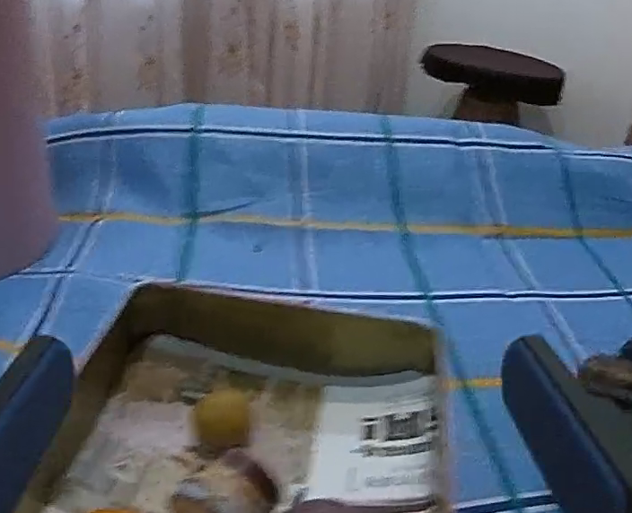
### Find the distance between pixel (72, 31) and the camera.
97.7 centimetres

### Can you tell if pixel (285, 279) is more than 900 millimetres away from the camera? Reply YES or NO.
NO

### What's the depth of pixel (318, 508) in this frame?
16.5 centimetres

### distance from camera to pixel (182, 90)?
136.4 centimetres

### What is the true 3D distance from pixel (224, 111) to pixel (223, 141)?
4.0 centimetres

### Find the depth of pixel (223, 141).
42.1 centimetres

